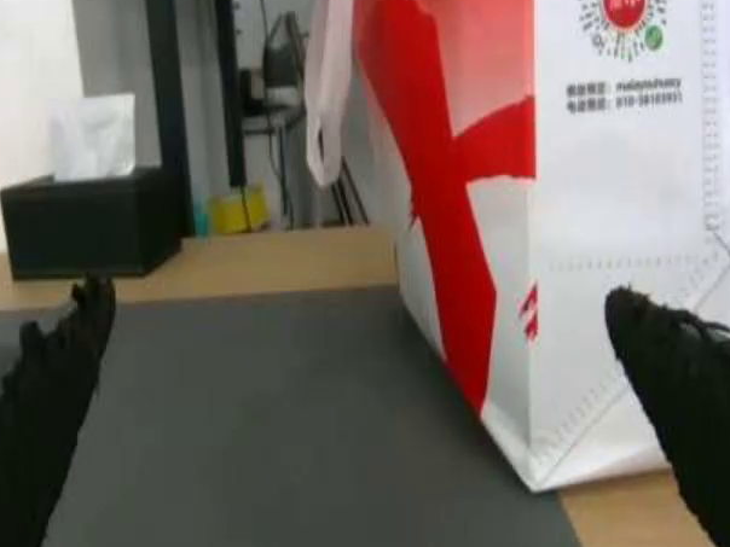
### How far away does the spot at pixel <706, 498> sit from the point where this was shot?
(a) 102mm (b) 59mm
a

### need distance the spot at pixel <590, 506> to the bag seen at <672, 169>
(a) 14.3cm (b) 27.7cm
a

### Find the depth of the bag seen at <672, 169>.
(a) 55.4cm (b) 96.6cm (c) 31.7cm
c

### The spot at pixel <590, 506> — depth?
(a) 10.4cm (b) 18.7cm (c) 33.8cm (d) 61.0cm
c

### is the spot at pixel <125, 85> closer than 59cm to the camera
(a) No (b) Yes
a

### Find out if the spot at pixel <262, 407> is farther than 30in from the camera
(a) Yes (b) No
b

